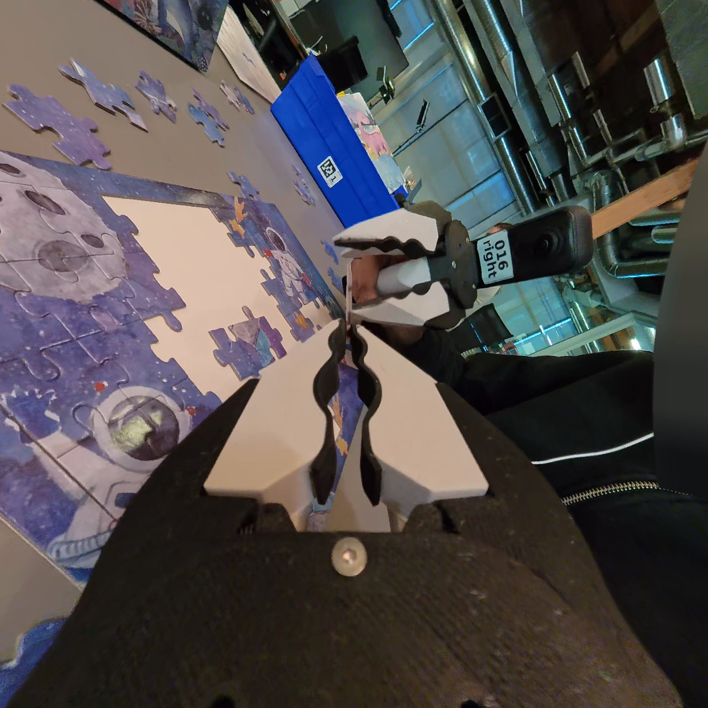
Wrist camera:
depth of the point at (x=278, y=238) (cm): 29
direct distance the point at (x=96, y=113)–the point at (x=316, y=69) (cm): 45
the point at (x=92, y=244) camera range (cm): 13
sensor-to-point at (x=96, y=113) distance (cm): 17
